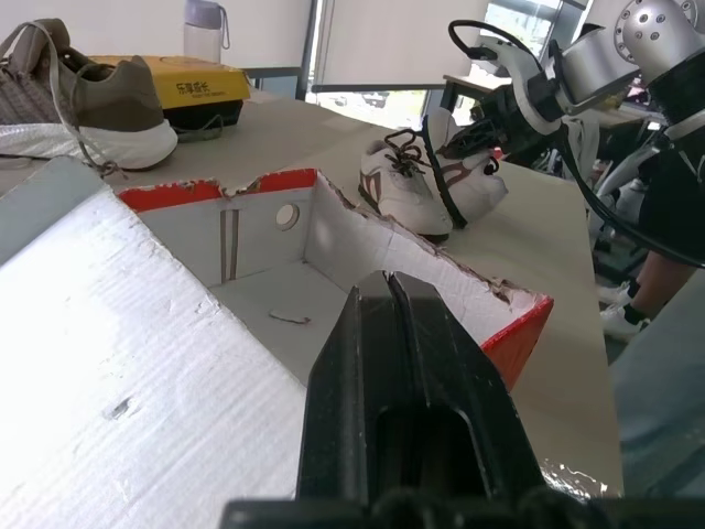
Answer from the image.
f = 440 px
The surface at [372, 149] to the surface at [313, 218], how far?
around 182 millimeters
Which sits closer to the camera, the surface at [690, 83] or the surface at [372, 149], in this frame?
the surface at [690, 83]
is the surface at [141, 266] more distant from the lens than the surface at [258, 457]
Answer yes or no.
yes
camera to the surface at [313, 218] distance pls
around 327 millimeters
What's the spatial distance between the surface at [478, 376] and the surface at [690, 83]?
around 396 millimeters
The surface at [478, 376] closer than 100 millimeters to the lens? Answer yes or no.
yes
Is the surface at [111, 481] more distant from the camera than 150 millimeters? Answer yes or no.
no
